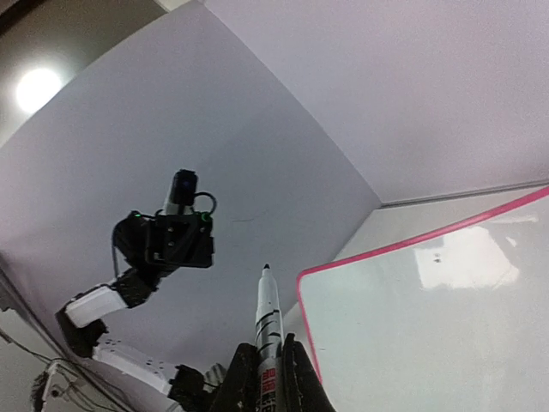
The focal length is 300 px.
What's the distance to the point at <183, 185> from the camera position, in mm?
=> It's roughly 438 millimeters from the lens.
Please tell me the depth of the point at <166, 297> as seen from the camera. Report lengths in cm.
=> 75.1 centimeters, roughly.
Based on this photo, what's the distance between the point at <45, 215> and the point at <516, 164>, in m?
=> About 1.158 meters.
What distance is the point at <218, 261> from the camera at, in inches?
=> It's roughly 31.7 inches from the lens.
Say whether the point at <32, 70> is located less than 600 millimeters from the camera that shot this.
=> No.
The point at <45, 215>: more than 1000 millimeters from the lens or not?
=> No.
